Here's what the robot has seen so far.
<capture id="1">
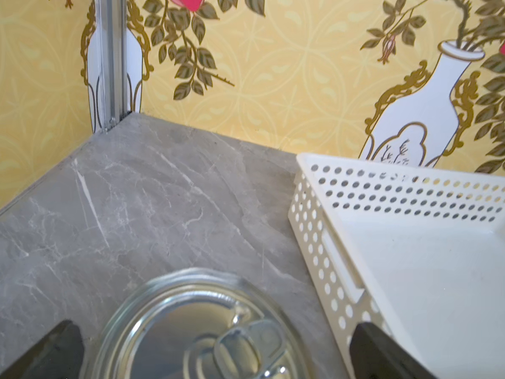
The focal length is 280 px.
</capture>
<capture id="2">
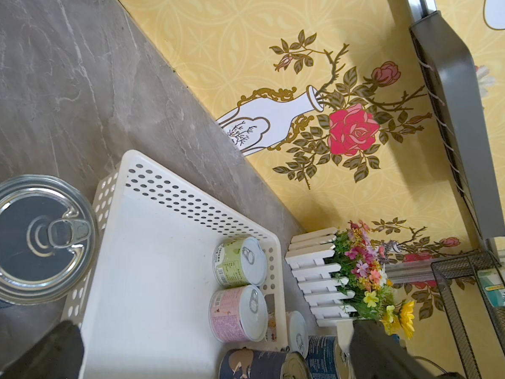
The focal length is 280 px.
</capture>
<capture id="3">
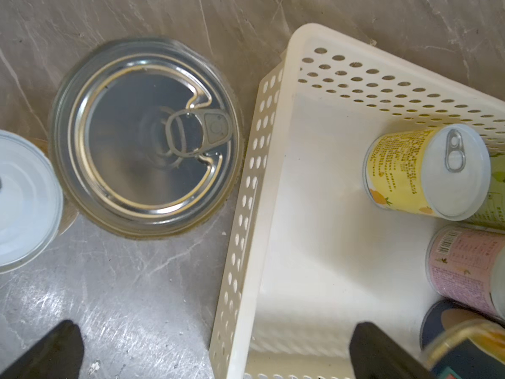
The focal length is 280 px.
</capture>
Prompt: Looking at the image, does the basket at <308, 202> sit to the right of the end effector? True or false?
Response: true

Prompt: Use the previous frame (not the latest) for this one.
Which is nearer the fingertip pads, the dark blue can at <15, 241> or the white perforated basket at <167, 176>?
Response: the dark blue can

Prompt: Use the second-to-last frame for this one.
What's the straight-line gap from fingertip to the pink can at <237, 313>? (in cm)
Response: approx. 36.1 cm

